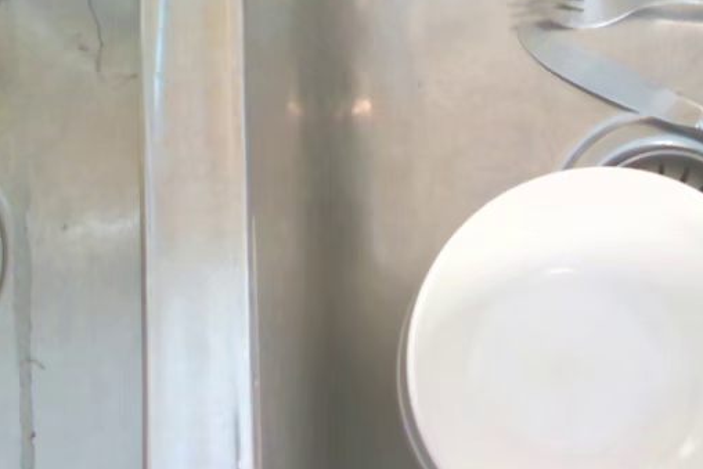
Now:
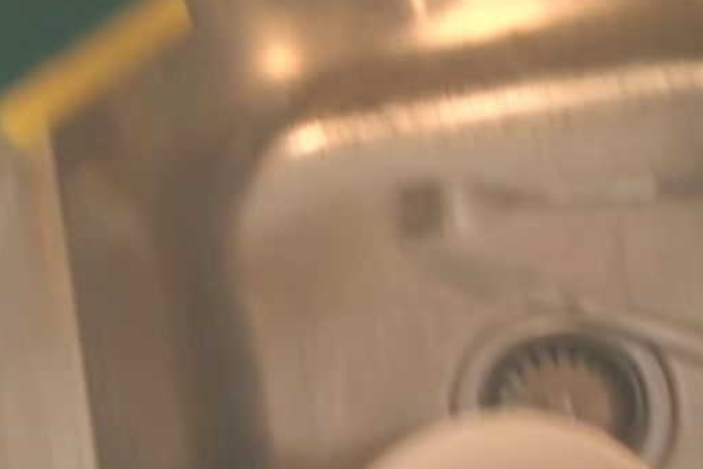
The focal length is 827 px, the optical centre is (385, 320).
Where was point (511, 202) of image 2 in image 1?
[642, 5]
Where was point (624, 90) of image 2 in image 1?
out of view
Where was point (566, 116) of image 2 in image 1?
out of view
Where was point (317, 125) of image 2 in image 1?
out of view
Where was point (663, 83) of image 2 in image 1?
out of view
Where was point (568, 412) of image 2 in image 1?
hidden
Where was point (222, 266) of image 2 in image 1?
[339, 26]
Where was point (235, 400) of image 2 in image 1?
[335, 161]
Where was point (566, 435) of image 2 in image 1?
[682, 189]
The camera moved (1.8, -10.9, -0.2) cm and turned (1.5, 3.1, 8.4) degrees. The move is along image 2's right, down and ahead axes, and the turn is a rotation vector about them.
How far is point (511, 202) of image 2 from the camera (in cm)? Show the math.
Same point in image 1: (642, 5)
Lens distortion: small
With the camera's turn undone = (642, 5) rotated by (-1.5, -3.1, -8.4) degrees = (546, 4)
Shift in y = 4 - 202 = -198 px
Pixels from centre = 4 - 320 = -316 px
Depth = (focal length * move down - pixels from centre * move ahead) / shift = (827 * (-10.9) - (-316) * (-0.2)) / (-198) = (-9014.3 - 63.2) / (-198) = -9077.5 / (-198) = 45.8 cm
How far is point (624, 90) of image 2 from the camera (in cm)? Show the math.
Same point in image 1: out of view, so can't triangulate
Estimated depth: about 47.2 cm
